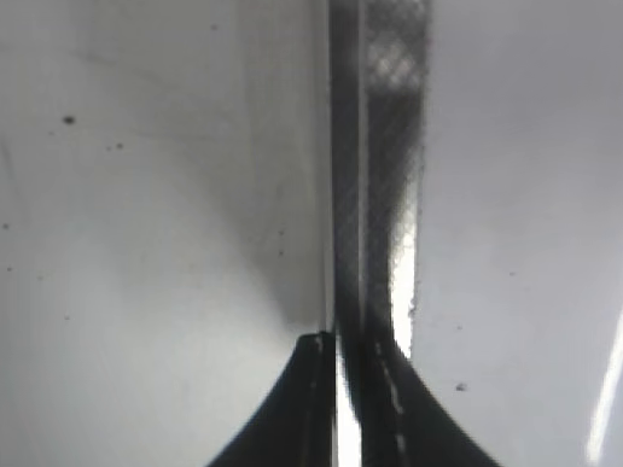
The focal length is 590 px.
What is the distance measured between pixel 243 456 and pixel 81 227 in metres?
0.044

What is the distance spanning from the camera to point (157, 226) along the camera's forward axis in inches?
3.77

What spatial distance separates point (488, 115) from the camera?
87 millimetres

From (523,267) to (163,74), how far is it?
6.6 centimetres

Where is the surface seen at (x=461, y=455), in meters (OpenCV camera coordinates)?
(0.019, 0.029, 0.077)

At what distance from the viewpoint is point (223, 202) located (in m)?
0.093

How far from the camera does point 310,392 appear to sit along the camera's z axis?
0.095 m

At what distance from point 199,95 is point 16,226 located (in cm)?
3.6

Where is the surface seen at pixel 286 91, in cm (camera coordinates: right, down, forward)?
(-0.4, -2.1, 8.6)

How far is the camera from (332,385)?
0.105 meters

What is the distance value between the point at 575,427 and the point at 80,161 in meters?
0.109

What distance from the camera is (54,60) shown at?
0.272ft

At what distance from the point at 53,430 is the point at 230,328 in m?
0.040

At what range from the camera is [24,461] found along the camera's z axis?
11.6 centimetres

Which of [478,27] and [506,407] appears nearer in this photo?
[478,27]

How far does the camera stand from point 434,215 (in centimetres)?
9.4

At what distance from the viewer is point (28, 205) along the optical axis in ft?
0.303

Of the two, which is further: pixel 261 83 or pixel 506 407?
pixel 506 407

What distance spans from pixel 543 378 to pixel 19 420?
0.325 ft

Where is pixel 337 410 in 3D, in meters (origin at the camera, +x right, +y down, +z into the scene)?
(0.005, 0.034, 0.116)
